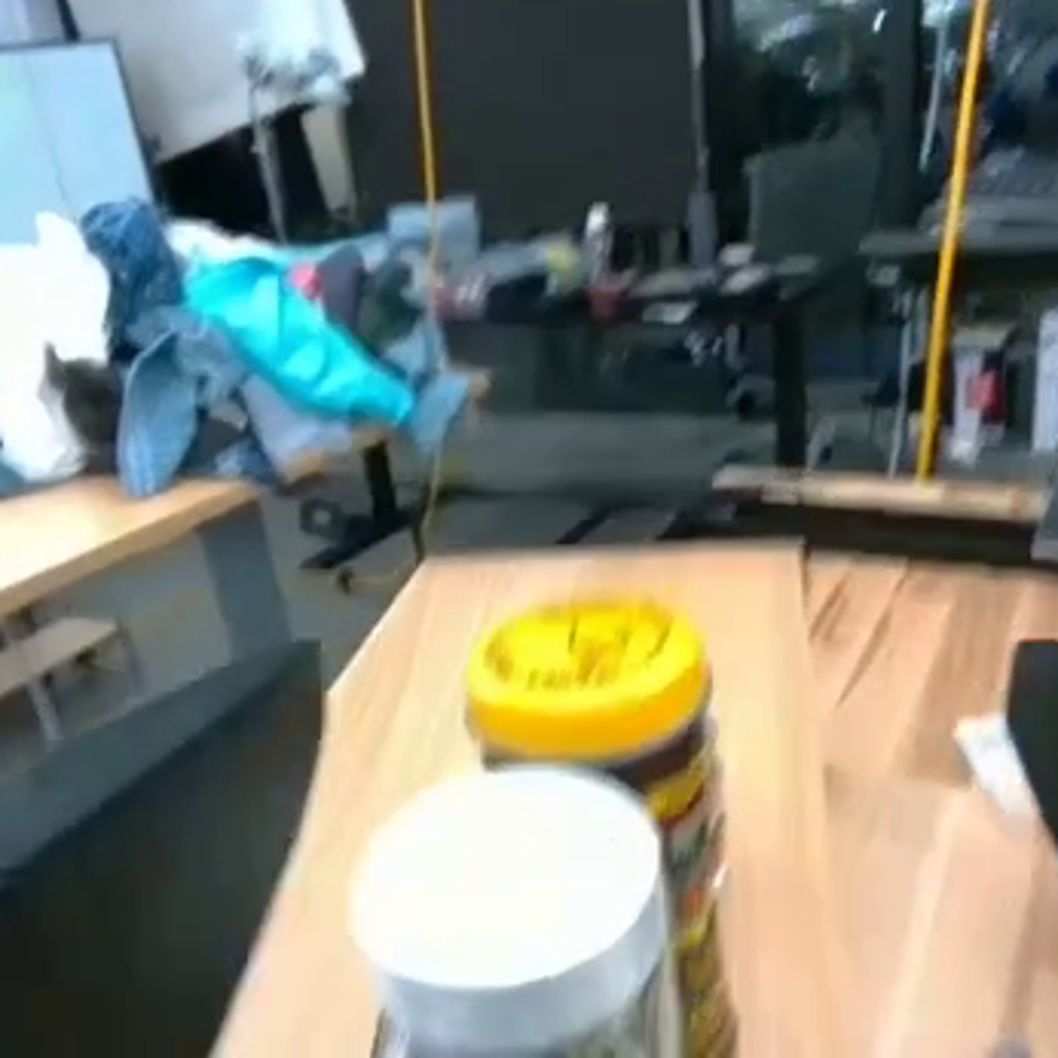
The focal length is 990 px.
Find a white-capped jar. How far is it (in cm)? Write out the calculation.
Position in the image: (509, 906)
Edges: (350, 911), (671, 911)
Size in pixels = 671 - 350 = 321 px
True size: about 4.6 cm
Distance = focal length * true size / size in pixels = 990 * 4.6 / 321 = 14.2 cm
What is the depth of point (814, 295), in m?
2.56
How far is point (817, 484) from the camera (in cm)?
100.2
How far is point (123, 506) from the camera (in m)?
1.34
